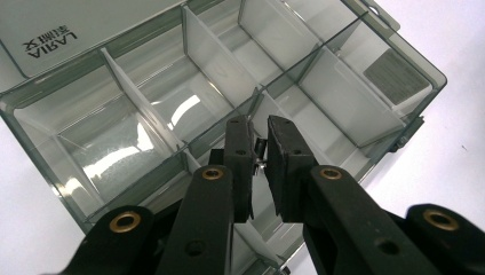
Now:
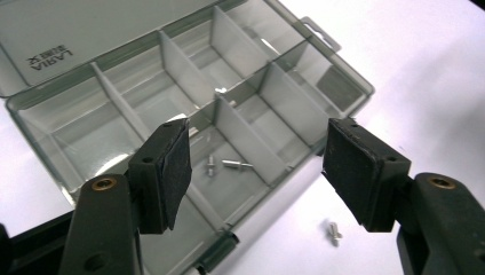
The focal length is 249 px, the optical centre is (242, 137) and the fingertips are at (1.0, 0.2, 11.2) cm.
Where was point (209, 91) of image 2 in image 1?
[247, 82]
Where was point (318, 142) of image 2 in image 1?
[367, 142]
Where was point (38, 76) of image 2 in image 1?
[37, 65]
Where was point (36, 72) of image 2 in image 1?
[34, 60]
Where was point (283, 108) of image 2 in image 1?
[328, 101]
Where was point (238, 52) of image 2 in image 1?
[275, 32]
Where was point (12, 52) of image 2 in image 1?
[4, 35]
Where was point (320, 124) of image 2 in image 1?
[379, 123]
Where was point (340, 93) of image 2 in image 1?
[396, 83]
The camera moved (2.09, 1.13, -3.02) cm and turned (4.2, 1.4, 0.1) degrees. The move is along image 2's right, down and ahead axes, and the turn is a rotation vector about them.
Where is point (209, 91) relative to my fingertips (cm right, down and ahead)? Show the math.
Match in image 1: (247, 82)
Lens distortion: small
With the camera's turn undone = (247, 82) rotated by (-4.2, -1.4, -0.1) degrees = (241, 101)
Disparity in x = 241 - 209 = 32 px
Pixels from centre = 241 - 242 = -1 px
Depth = (focal length * move right - pixels from centre * move ahead) / disparity = (249 * 2.09 - (-1) * (-3.02)) / 32 = (520.41 - 3.02) / 32 = 517.39 / 32 = 16.2 cm
Right of the camera = (x - centre x) * depth / focal length = (209 - 242) * 16.2 / 249 = -2.1 cm
Down from the camera = (y - centre y) * depth / focal length = (91 - 137) * 16.2 / 249 = -3.0 cm
From the fingertips = (right, down, depth) - fingertips = (-2.1, -3.0, 16.2) - (1.0, 0.2, 11.2) = (-3.1, -3.2, 5.0) cm
Would the fingertips close on that exact spot? no
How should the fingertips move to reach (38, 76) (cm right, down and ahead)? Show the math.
Match in image 1: (37, 65)
Lens distortion: small
With the camera's turn undone = (37, 65) rotated by (-4.2, -1.4, -0.1) degrees = (30, 84)
Disparity in x = 30 - 38 = -8 px, too small to triangulate
Estimated depth ~ 16.2 cm
Right of the camera ~ -13.5 cm
Down from the camera ~ -4.0 cm
From the fingertips = (right, down, depth) - fingertips = (-13.5, -4.0, 16.2) - (1.0, 0.2, 11.2) = (-14.5, -4.2, 5.0) cm
Would the fingertips close on that exact spot? no
